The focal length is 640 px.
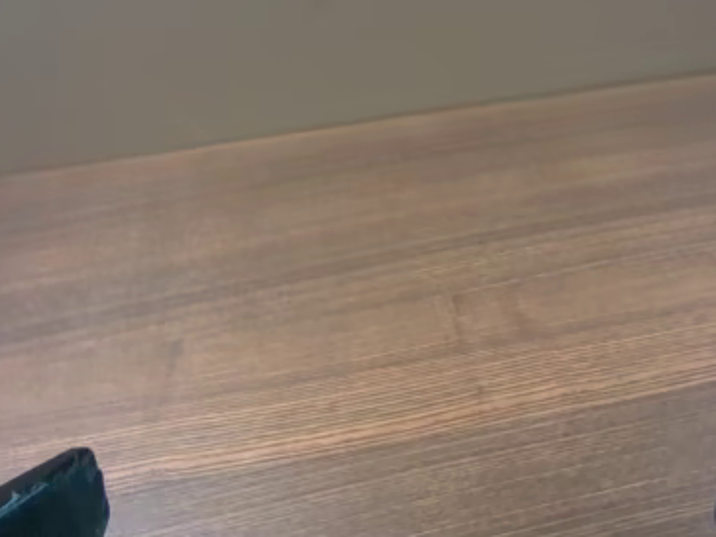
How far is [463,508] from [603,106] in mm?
437

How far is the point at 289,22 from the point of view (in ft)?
1.82

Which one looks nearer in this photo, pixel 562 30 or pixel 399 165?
pixel 399 165

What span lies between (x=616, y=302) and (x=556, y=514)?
14.5cm

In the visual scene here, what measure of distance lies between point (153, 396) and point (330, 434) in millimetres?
104

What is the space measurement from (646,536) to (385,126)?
434mm

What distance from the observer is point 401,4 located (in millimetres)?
551

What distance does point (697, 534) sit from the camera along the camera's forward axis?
0.802 ft

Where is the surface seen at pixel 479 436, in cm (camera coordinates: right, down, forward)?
(5.8, 8.0, 30.1)

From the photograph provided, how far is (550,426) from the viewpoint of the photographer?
0.30 m

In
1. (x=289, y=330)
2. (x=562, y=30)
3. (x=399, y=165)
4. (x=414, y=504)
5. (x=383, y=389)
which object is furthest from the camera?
(x=562, y=30)

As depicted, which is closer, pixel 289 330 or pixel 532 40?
pixel 289 330

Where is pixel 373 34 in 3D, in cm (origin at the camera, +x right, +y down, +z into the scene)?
(1.5, -20.9, 56.5)

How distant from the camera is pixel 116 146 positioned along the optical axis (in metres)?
0.61

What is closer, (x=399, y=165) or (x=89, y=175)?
(x=399, y=165)

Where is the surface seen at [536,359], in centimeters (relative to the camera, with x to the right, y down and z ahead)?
(9.5, 4.9, 33.3)

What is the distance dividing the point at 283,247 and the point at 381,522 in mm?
226

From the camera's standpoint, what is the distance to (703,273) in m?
0.37

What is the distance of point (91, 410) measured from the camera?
1.153ft

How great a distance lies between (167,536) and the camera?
0.932ft

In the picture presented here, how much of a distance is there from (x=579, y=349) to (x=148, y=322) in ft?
0.85

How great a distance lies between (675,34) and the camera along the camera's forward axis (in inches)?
23.06

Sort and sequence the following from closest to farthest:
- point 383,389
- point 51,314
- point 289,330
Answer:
point 383,389 → point 289,330 → point 51,314
